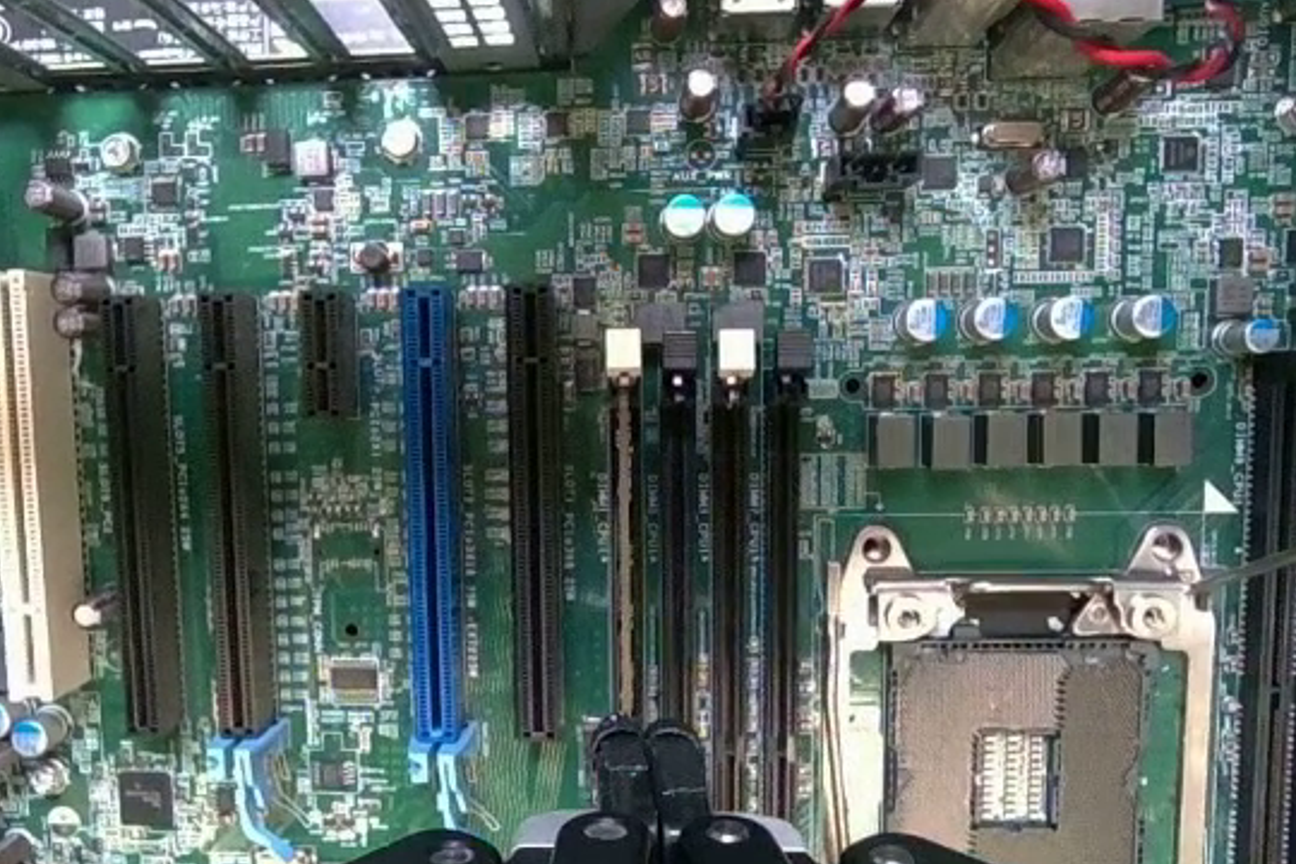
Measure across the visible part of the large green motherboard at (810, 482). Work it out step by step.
Actual size ≈ 23.6 cm
Edge pixels: (80, 515), (1247, 463)
Apparent size = √((1247 − 80)² + (515 − 463)²) = 1168 px
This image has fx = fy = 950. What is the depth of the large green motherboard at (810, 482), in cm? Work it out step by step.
Depth = focal length × actual size ÷ apparent size = 950 × 23.6 ÷ 1168 = 19.2 cm
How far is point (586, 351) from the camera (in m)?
0.19
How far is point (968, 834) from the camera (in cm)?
19.0
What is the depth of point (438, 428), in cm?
18.4
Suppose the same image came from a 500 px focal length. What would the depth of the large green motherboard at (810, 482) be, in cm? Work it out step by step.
Depth = focal length × actual size ÷ apparent size = 500 × 23.6 ÷ 1168 = 10.1 cm
